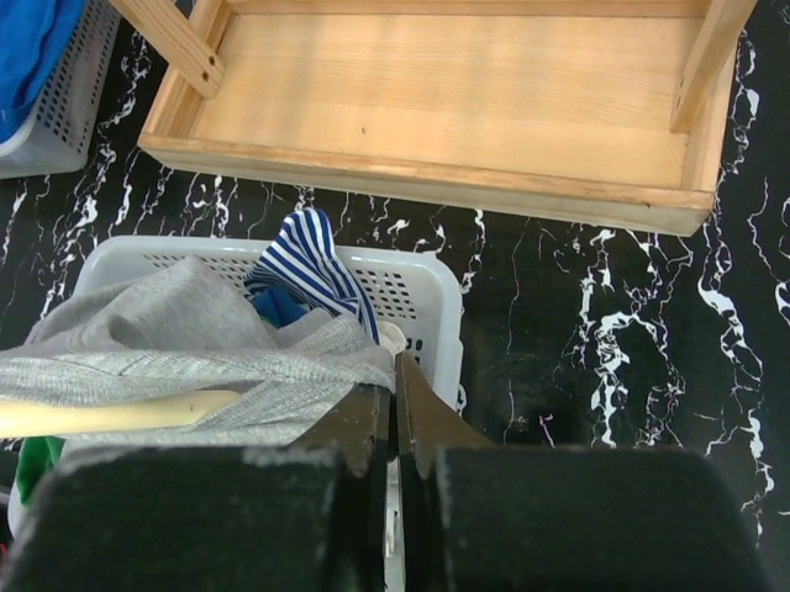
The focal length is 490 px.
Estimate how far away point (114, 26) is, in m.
0.654
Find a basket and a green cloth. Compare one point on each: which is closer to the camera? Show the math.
Basket: pixel (51, 142), depth ≈ 55.4 cm
Green cloth: pixel (40, 453), depth ≈ 35.8 cm
Depths: 35.8 < 55.4
Closer to the camera: green cloth
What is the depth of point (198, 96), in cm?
57.7
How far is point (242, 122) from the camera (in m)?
0.561
